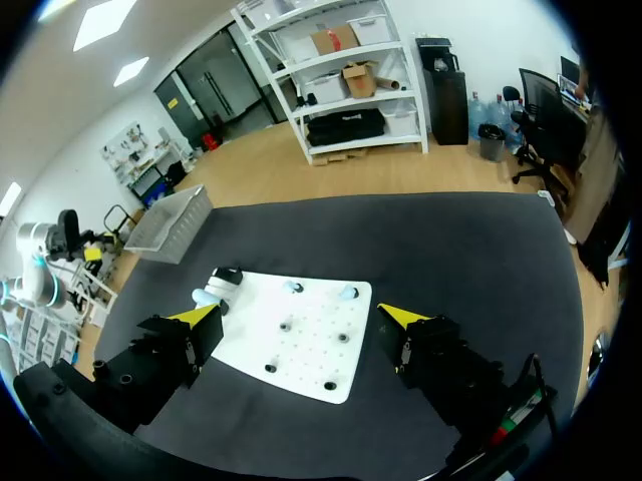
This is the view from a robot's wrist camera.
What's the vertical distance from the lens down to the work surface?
25.7 cm
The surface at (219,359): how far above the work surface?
0.0 cm
